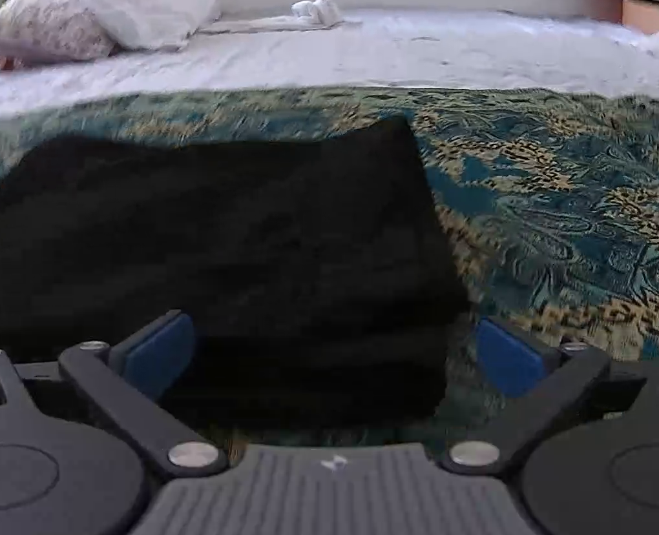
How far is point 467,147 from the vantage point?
0.402 m

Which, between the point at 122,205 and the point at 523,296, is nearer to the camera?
the point at 523,296

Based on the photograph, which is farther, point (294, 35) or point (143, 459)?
point (294, 35)

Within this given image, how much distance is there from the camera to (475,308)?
223 mm

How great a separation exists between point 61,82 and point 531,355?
92.8cm

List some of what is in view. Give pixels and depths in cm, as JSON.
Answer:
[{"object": "pants", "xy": [213, 241], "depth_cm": 25.0}]

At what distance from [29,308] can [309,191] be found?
0.532 ft

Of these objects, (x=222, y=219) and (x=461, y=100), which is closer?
(x=222, y=219)

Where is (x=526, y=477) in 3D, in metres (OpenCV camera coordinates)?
(0.025, 0.028, 0.054)

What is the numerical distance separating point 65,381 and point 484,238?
0.245 metres

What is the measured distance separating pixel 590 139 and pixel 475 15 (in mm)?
1192

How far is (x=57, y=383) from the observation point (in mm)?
79

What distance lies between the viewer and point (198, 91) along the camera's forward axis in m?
0.582

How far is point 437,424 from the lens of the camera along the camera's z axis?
16.5cm

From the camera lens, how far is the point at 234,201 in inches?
10.99

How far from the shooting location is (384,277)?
7.68 inches

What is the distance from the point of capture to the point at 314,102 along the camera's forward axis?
52.2 centimetres

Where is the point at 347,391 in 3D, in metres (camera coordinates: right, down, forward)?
(0.006, 0.046, 0.174)
